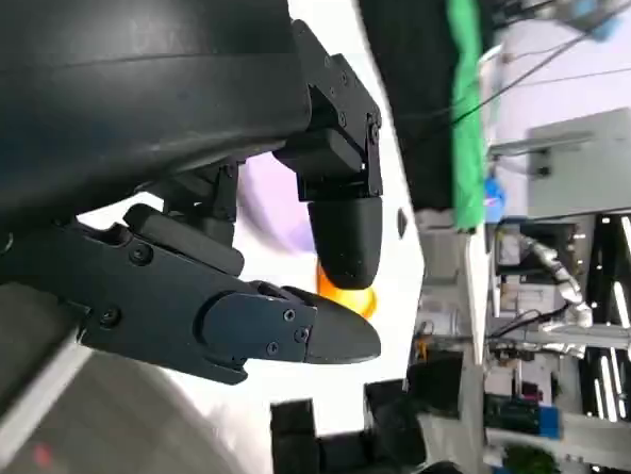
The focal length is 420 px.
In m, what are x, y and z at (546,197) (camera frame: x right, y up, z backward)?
(0.809, 0.139, -1.457)

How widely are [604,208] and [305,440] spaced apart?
1.451 m

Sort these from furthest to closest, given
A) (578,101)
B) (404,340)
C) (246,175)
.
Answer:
(578,101), (404,340), (246,175)

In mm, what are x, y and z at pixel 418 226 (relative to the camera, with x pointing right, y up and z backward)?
(280, 29, -1139)

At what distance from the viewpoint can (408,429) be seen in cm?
23.1

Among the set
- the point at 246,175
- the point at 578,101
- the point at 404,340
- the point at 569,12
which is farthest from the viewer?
the point at 578,101

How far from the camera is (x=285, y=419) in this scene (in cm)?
23.3

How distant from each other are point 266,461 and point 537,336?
238.1 cm

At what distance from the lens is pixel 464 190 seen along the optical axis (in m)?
1.020

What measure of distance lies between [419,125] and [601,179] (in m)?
0.815

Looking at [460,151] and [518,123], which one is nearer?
[460,151]

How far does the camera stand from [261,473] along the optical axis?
33.1 cm

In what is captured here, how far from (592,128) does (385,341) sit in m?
1.289

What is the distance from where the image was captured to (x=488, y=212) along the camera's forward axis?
1439 millimetres

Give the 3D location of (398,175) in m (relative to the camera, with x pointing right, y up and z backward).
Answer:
(0.145, 0.108, -0.735)

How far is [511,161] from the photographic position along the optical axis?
5.202ft

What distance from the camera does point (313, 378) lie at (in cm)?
41.6

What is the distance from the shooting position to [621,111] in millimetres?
1427

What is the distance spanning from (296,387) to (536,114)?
220.9cm

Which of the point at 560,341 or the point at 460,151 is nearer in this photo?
the point at 460,151

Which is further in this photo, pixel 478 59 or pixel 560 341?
pixel 560 341

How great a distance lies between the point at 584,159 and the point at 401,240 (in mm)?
1053

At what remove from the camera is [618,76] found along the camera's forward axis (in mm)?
1914
